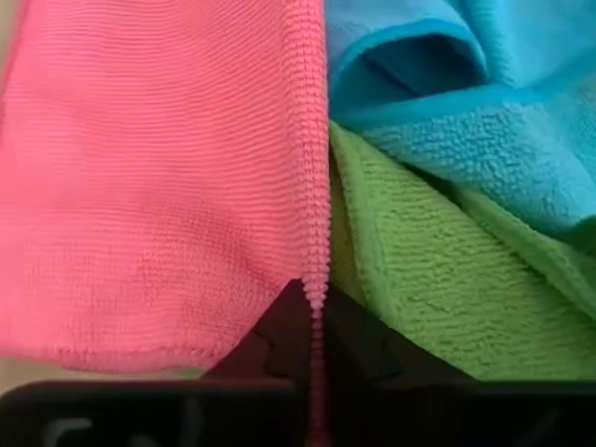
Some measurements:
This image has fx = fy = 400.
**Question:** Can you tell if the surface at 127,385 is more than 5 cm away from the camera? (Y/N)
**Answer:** N

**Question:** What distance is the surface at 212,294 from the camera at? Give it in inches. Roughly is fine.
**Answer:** 5 in

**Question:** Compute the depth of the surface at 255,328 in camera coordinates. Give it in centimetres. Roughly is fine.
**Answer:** 7 cm

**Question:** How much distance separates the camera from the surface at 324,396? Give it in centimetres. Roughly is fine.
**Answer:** 9 cm

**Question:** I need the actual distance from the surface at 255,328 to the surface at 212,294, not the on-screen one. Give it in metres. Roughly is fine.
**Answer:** 0.05 m

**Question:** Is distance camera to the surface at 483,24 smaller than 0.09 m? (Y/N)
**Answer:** N

